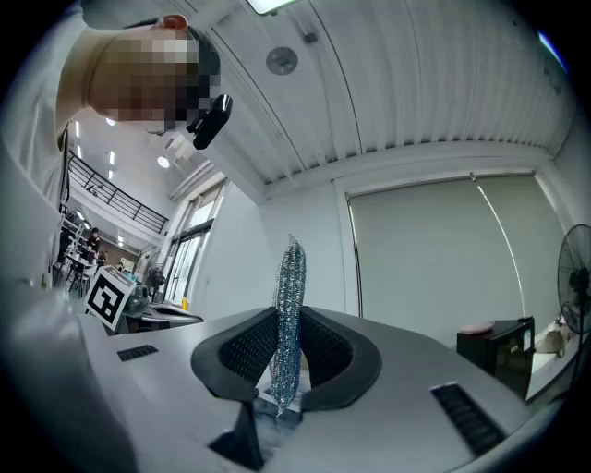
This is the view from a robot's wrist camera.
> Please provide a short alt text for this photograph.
A fisheye view from a gripper camera shows a bright indoor workspace with a person whose face is pixelated leaning in at the upper left.
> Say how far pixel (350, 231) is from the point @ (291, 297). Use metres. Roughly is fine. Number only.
1.3
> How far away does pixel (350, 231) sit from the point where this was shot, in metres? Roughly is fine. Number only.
1.3
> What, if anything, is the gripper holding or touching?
The gripper is holding an elongated, shiny, silvery-blue object with a bumpy texture between its black fingers.
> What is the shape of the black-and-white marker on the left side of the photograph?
Roughly square
